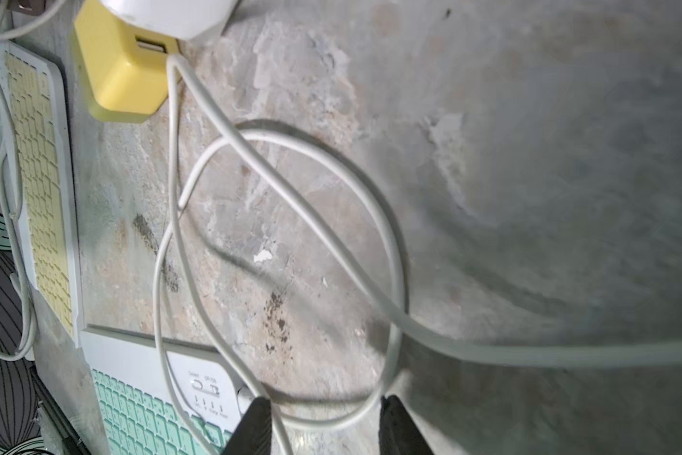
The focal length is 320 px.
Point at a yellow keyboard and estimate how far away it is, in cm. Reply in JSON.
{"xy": [30, 95], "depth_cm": 26.5}
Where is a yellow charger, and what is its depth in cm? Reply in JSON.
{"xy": [120, 53], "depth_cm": 12.5}
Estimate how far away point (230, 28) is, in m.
0.12
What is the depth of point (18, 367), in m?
0.56
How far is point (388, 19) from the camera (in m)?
0.09
